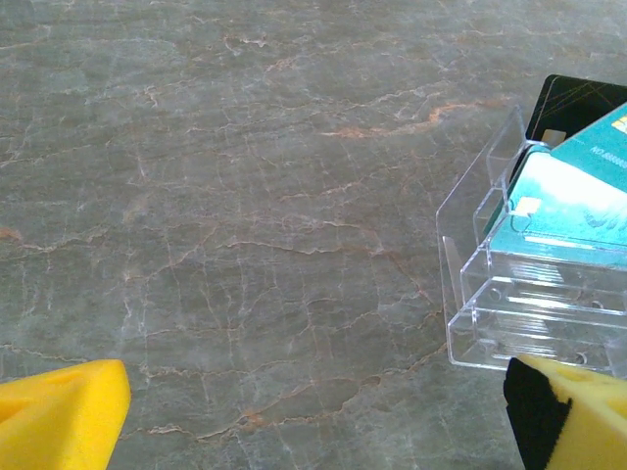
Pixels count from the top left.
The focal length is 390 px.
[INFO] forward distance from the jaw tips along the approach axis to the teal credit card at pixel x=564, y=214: 10.9 centimetres.
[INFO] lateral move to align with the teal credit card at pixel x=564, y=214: Right by 12.5 centimetres.
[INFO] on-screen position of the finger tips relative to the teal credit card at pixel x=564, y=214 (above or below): Below.
